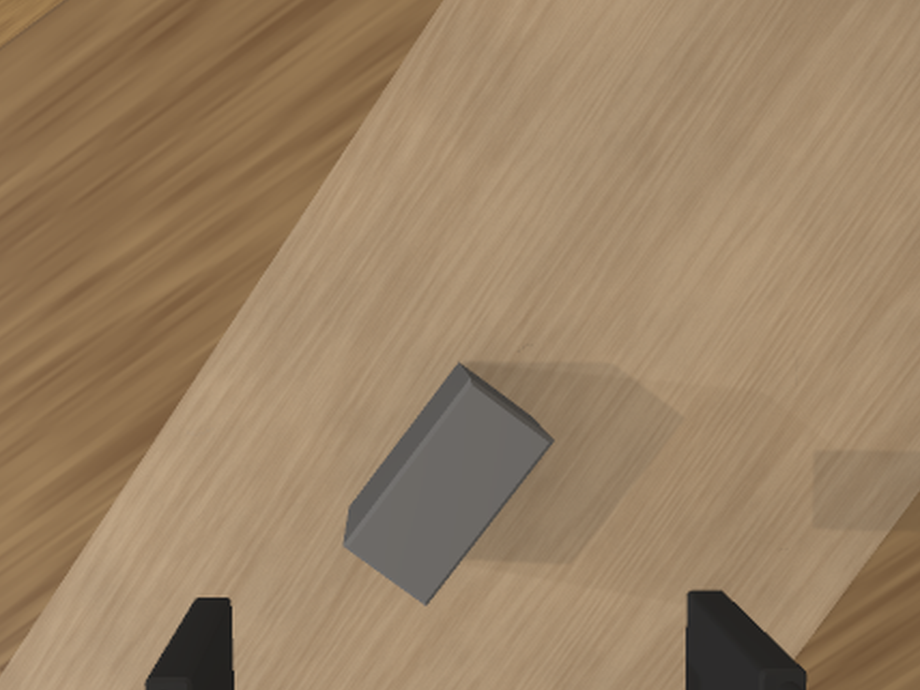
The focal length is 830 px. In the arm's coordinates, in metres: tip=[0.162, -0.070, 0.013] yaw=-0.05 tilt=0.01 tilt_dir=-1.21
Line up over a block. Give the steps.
Block: pixel (443, 484)
Spot straight below the gripper: (432, 506)
Offset right in the image ~ 0.003 m
Offset up in the image ~ 0.005 m
Image right, in the arm's axes = (cos(yaw), sin(yaw)) = (cos(-0.05), sin(-0.05)) = (0.999, -0.050)
Image up, in the arm's axes = (-sin(yaw), cos(yaw)) = (0.050, 0.999)
Move = offset right * image right + offset up * image up = 0.003 * (0.999, -0.050) + 0.005 * (0.050, 0.999) = (0.003, 0.005) m
New position = tip + move = (0.162, -0.070) + (0.003, 0.005) = (0.165, -0.065) m
Distance to move = sqrt(0.003**2 + 0.005**2) = 0.006 m
Lined up already (within 0.02 m)? 0.006 < 0.02, so yes
